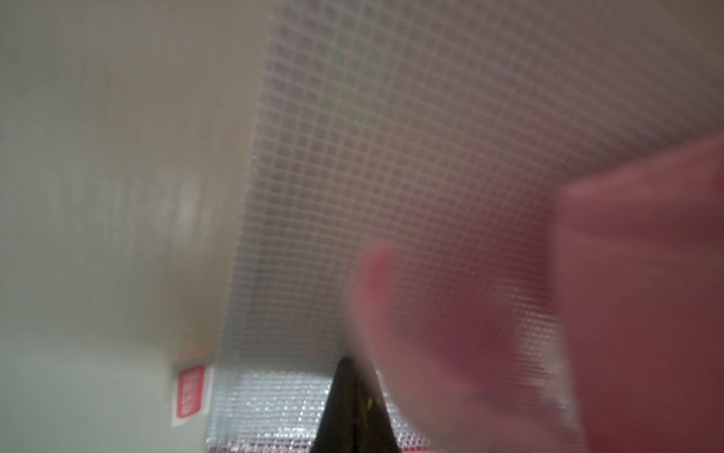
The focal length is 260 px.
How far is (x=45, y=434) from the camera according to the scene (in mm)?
81

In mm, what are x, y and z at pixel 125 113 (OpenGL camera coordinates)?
(-46, 21, -50)

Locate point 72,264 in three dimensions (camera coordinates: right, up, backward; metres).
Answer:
(-0.068, -0.008, -0.060)

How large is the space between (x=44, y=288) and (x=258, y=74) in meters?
0.07

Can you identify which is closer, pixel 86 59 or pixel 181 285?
pixel 86 59

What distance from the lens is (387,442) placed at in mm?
61

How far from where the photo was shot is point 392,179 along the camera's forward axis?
0.233 ft

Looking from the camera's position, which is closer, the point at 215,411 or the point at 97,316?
the point at 97,316

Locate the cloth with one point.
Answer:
[632, 294]

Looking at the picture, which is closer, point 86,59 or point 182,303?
point 86,59

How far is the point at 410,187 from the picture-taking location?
0.241 feet

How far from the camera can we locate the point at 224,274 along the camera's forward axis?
0.07 metres

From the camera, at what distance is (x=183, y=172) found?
57 mm

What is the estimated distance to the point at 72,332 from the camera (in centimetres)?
6.8

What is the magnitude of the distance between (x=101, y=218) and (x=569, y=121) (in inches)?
4.71

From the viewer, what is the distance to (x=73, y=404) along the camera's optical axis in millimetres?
78

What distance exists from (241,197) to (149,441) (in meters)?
0.10

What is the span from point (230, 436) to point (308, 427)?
1.13 inches
